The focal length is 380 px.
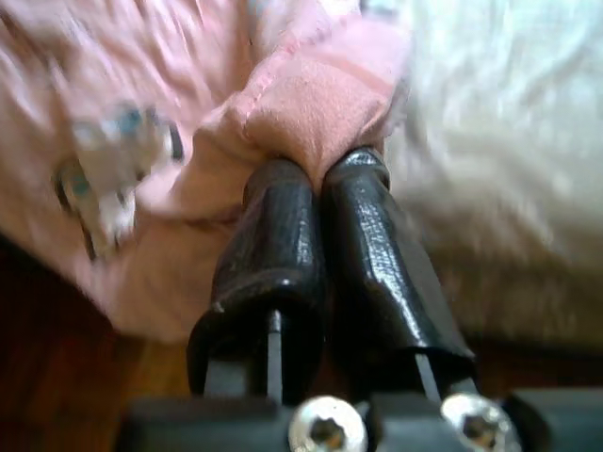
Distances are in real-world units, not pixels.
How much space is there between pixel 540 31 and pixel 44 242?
69.3 cm

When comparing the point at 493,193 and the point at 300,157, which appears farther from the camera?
the point at 493,193

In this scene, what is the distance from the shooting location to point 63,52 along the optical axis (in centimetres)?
40.0

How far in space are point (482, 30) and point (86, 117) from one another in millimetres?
519

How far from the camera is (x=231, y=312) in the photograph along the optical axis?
0.080 meters

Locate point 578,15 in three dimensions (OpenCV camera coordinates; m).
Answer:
(0.412, -0.305, 0.545)

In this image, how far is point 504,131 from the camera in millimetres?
438

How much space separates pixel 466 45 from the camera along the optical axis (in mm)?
501

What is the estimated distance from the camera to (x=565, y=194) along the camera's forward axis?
0.409 m

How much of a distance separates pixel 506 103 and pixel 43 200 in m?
0.540

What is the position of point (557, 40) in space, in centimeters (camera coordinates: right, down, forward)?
(36.0, -25.4, 51.6)

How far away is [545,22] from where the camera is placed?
534 millimetres

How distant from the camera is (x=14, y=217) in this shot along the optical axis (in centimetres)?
41.3

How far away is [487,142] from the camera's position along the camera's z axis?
1.406 ft

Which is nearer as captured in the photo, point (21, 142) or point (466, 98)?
point (21, 142)

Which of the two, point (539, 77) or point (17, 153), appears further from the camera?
point (539, 77)

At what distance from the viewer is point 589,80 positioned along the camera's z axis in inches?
19.07

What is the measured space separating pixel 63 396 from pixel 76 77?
78.4 centimetres

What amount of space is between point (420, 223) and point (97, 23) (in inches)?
16.83

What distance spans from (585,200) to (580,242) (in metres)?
0.047

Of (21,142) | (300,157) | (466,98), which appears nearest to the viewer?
(300,157)

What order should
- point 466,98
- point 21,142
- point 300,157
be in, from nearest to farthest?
1. point 300,157
2. point 21,142
3. point 466,98

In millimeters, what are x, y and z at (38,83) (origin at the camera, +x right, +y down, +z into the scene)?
(-267, -144, 385)
